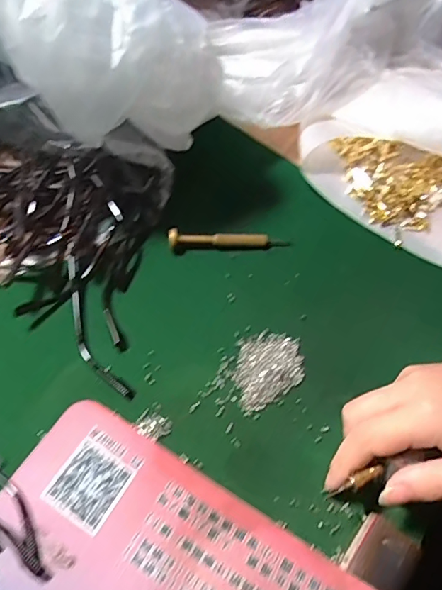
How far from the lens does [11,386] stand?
11.96 inches

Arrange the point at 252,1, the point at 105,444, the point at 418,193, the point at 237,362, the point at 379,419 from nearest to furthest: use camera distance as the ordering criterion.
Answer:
the point at 379,419 < the point at 105,444 < the point at 237,362 < the point at 418,193 < the point at 252,1

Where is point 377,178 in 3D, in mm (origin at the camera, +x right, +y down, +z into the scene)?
(137, -101, 410)

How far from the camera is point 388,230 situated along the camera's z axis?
0.38 meters

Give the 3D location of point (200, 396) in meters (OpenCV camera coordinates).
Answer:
(-0.014, 0.066, 0.305)

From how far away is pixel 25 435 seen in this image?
287 mm

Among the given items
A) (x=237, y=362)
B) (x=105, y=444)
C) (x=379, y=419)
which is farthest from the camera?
(x=237, y=362)

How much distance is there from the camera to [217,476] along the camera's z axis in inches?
11.19

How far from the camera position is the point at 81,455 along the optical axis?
11.05 inches

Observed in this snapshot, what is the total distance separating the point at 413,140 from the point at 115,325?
0.28 m

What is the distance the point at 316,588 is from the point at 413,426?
0.10 metres

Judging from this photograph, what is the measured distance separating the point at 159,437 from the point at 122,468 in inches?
1.09

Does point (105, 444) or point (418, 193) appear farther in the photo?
point (418, 193)

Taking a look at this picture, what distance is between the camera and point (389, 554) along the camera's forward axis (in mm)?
267

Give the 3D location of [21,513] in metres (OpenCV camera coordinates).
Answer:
(-0.111, 0.122, 0.263)

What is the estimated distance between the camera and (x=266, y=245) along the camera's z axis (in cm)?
36.5

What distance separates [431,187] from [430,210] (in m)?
0.04

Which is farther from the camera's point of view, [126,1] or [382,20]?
[382,20]

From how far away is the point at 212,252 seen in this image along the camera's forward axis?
0.35 meters

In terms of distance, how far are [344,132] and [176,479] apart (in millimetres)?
316

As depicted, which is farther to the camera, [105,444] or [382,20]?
[382,20]

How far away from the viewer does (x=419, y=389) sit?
0.837ft

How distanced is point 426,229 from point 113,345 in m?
0.27
